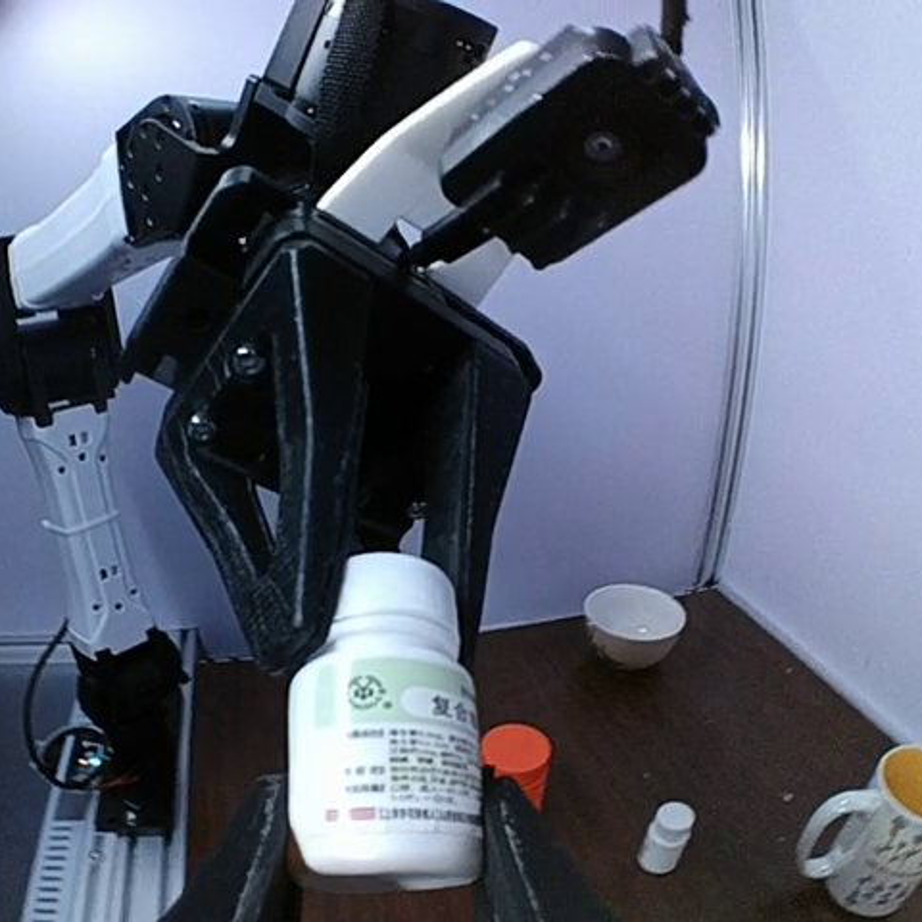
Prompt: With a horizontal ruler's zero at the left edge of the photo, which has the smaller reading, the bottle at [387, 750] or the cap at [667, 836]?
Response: the bottle

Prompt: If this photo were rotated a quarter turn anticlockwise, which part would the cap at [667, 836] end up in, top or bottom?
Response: top

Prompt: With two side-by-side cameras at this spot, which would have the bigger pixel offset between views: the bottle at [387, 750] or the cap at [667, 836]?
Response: the bottle

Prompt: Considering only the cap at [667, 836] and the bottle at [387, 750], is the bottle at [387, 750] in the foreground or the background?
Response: the foreground

